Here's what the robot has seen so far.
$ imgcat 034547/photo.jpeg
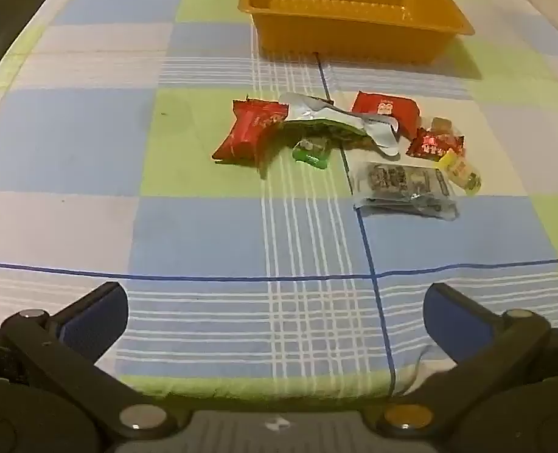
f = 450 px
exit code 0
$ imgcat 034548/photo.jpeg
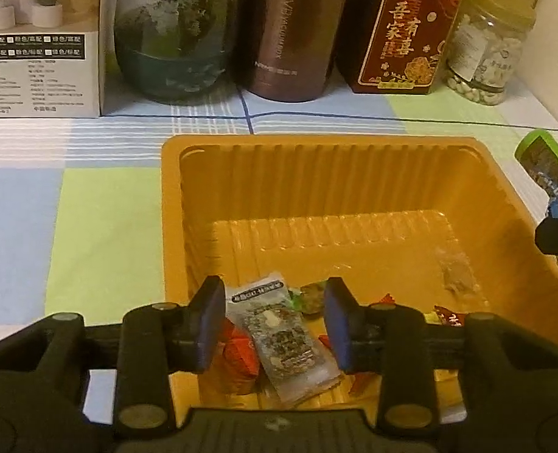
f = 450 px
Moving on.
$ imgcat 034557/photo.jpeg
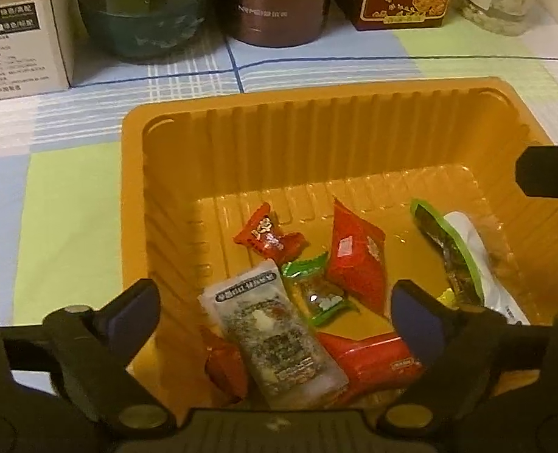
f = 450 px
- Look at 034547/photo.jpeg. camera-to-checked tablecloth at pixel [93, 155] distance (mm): 374
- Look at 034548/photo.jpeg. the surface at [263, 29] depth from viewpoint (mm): 415
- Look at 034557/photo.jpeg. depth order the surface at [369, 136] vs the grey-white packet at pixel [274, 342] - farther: surface at [369, 136]
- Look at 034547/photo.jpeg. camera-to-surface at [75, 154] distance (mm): 373
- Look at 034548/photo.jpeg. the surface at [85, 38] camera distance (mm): 333
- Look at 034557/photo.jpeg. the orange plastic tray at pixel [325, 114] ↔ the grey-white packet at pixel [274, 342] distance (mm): 142
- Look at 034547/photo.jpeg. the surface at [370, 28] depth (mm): 459
